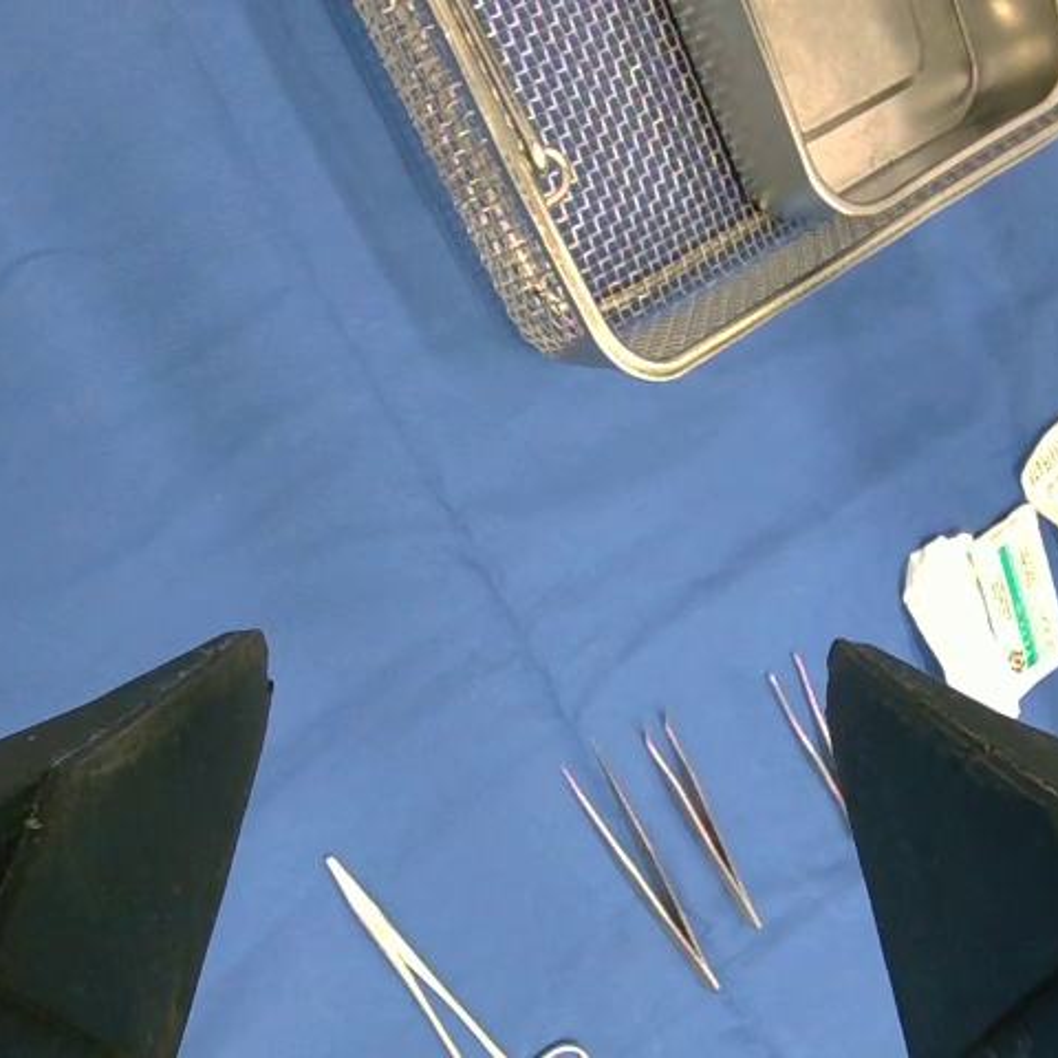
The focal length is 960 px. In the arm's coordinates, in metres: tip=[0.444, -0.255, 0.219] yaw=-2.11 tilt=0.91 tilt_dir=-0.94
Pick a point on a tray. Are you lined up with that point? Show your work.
Tray: at (860, 89)
Going straight down, the gripper lands at: (296, 561)
Error right in the image ≈ 0.236 m
Error up in the image ≈ 0.194 m
Image right, in the arm's axes = (cos(yaw), sin(yaw)) = (cos(-2.11), sin(-2.11)) = (-0.513, -0.858)
Image up, in the arm's axes = (-sin(yaw), cos(yaw)) = (0.858, -0.513)
Move = error right × image right + error up × image up = 0.236 × (-0.513, -0.858) + 0.194 × (0.858, -0.513) = (0.045, -0.302) m
Goal = tip + move = (0.444, -0.255) + (0.045, -0.302) = (0.489, -0.557) m
Length of the move = √(0.045² + (-0.302)²) = 0.305 m
Lined up (within 0.02 m)? 0.305 ≥ 0.02, so no
